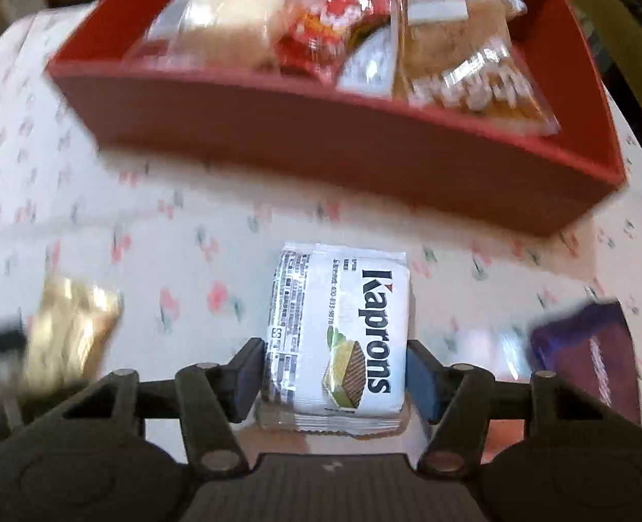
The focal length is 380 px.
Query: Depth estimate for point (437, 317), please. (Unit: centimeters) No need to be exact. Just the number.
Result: 17
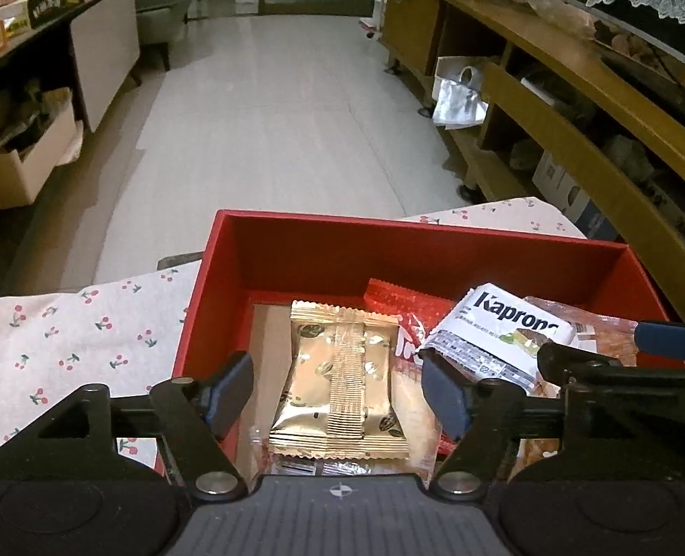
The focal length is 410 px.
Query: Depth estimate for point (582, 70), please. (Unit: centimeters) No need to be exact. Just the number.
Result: 43
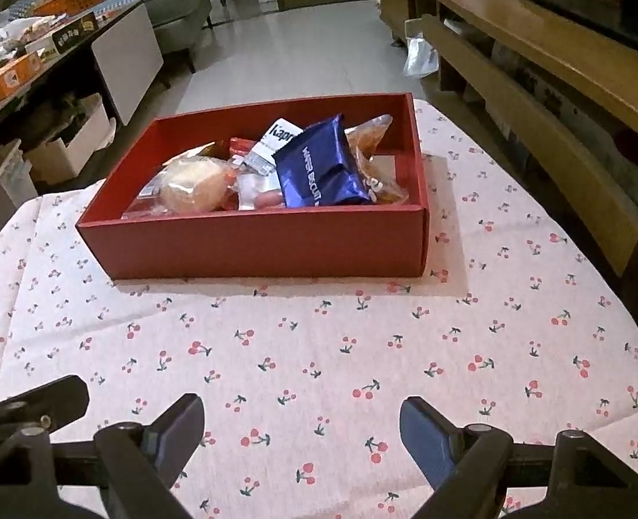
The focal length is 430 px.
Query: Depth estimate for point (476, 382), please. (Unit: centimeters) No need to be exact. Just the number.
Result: 26
